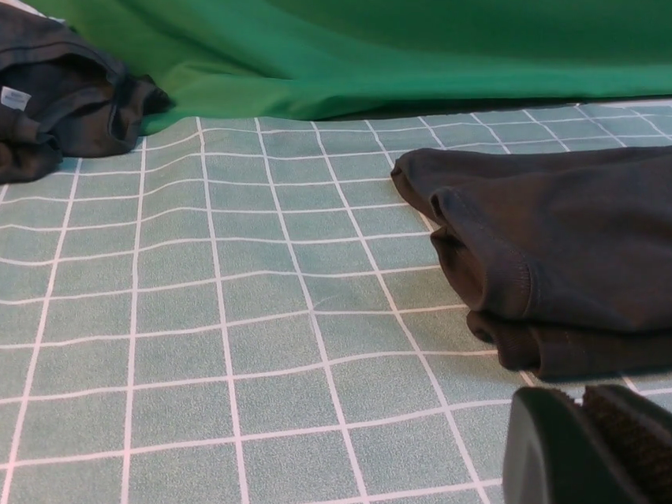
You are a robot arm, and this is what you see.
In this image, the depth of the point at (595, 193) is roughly 0.40m.
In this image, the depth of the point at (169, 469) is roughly 0.29m.
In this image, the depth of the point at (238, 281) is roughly 0.41m.
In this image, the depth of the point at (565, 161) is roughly 0.53m.
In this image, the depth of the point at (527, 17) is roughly 0.65m.
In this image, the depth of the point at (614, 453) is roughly 0.10m.
